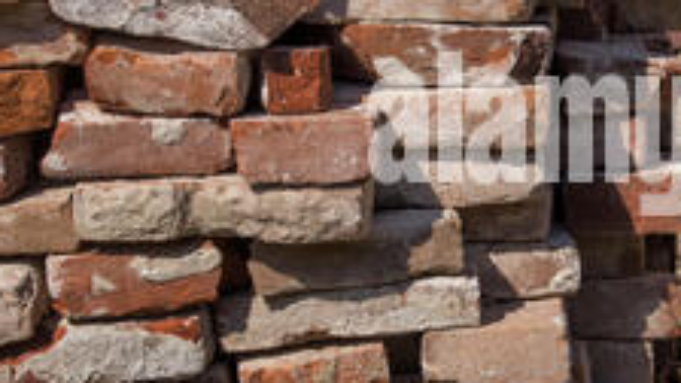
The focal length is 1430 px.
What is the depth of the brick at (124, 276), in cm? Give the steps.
Endpoints: (47, 289), (224, 275)
Physical size ≈ 38.2 cm
Size in pixels = sqrt((224 - 47)^2 + (289 - 275)^2) = 178 px
Distance from the camera = focal length * physical size / size in pixels = 1430 * 38.2 / 178 = 306.9 cm
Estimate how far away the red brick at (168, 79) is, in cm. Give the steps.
Endpoints: (82, 74), (252, 85)
Physical size ≈ 35.9 cm
Size in pixels = sqrt((252 - 82)^2 + (85 - 74)^2) = 170 px
Distance from the camera = focal length * physical size / size in pixels = 1430 * 35.9 / 170 = 302.0 cm
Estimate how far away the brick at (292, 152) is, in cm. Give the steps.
Endpoints: (233, 153), (370, 145)
Physical size ≈ 28.9 cm
Size in pixels = sqrt((370 - 233)^2 + (153 - 145)^2) = 137 px
Distance from the camera = focal length * physical size / size in pixels = 1430 * 28.9 / 137 = 301.7 cm
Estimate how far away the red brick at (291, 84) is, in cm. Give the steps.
Endpoints: (259, 80), (332, 80)
Physical size ≈ 15.3 cm
Size in pixels = 332 - 259 = 73 px
Distance from the camera = focal length * physical size / size in pixels = 1430 * 15.3 / 73 = 299.7 cm
